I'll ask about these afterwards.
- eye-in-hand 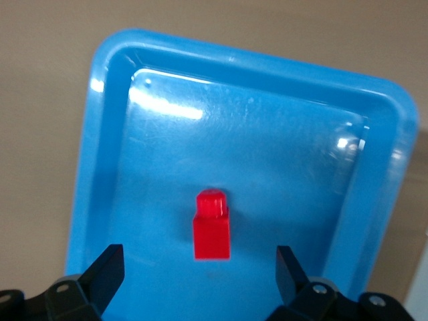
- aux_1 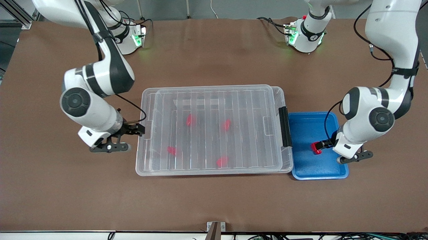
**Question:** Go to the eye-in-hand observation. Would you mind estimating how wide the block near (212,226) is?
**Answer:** About 3.1cm

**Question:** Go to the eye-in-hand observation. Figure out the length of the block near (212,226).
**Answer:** About 6.2cm

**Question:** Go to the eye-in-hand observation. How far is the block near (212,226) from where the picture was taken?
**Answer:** About 22.1cm

